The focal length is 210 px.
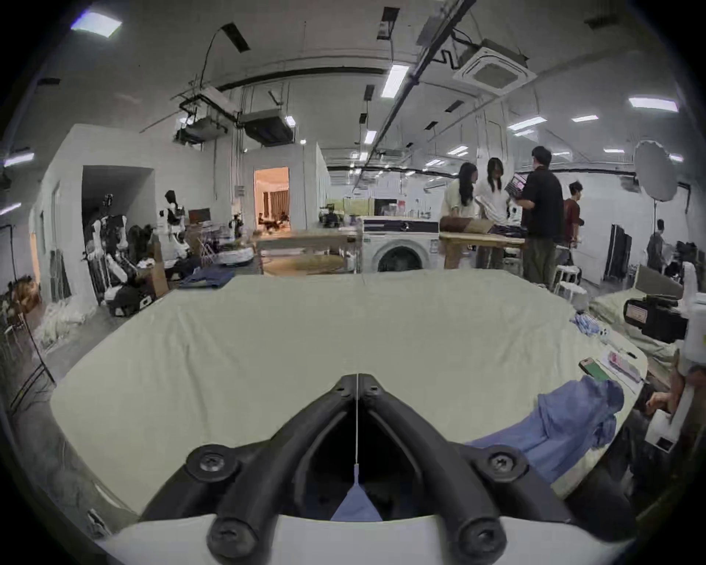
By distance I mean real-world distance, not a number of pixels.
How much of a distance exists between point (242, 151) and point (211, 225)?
2.51 metres

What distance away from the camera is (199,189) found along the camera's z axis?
421.9 centimetres

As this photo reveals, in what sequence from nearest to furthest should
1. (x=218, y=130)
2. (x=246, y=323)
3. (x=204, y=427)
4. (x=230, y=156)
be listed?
(x=204, y=427) < (x=246, y=323) < (x=218, y=130) < (x=230, y=156)

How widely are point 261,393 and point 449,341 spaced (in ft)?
1.53

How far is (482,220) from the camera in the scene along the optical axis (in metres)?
1.65

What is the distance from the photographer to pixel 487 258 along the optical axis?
91.69 inches

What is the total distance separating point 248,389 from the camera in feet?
1.13

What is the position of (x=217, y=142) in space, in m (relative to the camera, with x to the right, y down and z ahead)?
(-3.850, -3.982, 4.227)

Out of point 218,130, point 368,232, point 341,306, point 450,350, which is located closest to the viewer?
point 450,350

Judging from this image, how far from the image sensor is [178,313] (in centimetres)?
59.9

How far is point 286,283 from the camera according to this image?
3.143 feet

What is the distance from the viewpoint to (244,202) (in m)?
5.55

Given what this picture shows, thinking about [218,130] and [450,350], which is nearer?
[450,350]

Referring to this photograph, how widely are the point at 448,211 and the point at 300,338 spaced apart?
2.17 m

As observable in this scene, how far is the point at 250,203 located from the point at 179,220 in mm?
3323

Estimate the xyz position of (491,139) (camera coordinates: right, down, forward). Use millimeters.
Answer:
(4283, -4453, 4531)

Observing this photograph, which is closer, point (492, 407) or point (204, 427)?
point (204, 427)

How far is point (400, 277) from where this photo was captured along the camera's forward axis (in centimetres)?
105.3

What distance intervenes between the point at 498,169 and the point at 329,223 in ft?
7.55

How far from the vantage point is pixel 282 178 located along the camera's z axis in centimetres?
578.9

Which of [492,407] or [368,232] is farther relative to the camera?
[368,232]

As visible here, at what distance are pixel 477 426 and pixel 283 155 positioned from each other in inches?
268.78

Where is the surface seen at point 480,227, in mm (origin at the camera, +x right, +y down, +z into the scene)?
(1200, -530, 1710)
